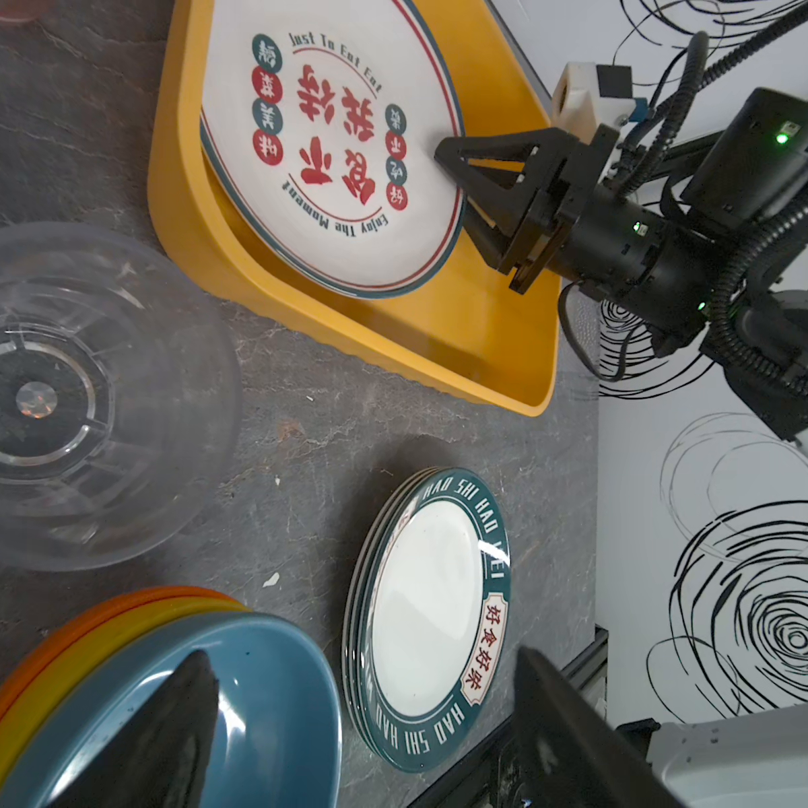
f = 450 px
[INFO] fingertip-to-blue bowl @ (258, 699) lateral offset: 4.2 centimetres to the left
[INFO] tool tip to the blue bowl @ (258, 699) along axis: 5.5 centimetres
